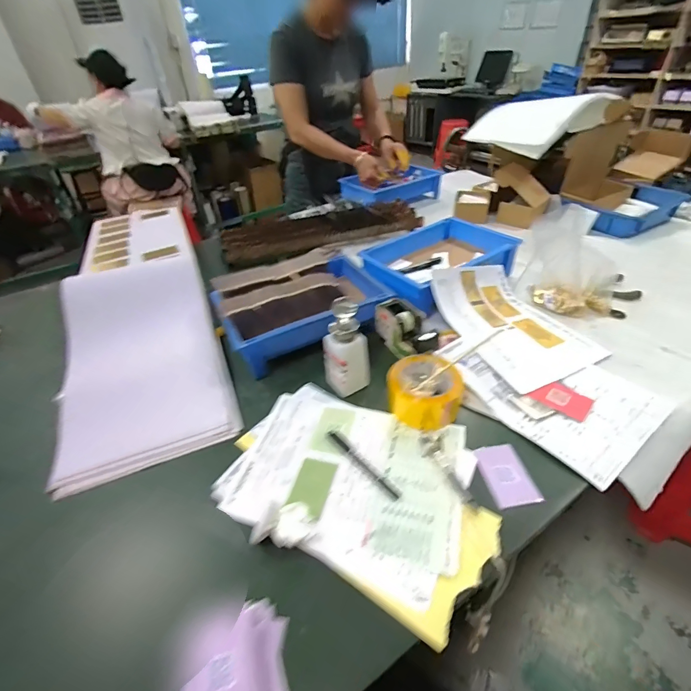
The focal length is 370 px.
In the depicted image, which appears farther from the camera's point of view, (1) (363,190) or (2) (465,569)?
(1) (363,190)

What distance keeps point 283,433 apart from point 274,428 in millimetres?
19

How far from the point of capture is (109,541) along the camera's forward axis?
0.558 m

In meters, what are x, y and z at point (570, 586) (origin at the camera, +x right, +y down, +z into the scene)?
(0.611, 0.652, 1.013)

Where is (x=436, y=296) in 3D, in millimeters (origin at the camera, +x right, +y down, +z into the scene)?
(173, -92, 709)

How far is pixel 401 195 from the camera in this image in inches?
51.08

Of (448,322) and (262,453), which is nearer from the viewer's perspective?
(262,453)

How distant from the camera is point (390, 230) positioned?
3.566 ft

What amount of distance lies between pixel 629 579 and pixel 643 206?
3.356 ft

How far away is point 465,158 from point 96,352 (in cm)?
153.3

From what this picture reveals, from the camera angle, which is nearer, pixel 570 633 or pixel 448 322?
pixel 448 322

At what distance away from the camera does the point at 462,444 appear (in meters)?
0.528

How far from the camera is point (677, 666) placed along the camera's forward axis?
868 millimetres

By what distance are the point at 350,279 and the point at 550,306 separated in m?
0.411

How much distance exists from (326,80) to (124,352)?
1027mm

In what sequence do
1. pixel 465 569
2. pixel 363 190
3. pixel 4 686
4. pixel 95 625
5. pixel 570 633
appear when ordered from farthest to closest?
pixel 363 190 > pixel 570 633 > pixel 95 625 > pixel 4 686 > pixel 465 569

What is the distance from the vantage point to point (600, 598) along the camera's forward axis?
0.979 metres

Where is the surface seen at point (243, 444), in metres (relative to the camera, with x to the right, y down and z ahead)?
(-0.155, 0.150, 0.567)

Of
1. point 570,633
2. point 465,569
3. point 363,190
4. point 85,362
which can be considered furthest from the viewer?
point 363,190

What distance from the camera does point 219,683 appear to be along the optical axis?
13.18 inches

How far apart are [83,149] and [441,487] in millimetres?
2682

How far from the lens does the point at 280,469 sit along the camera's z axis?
1.710 ft

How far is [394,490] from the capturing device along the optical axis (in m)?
0.488
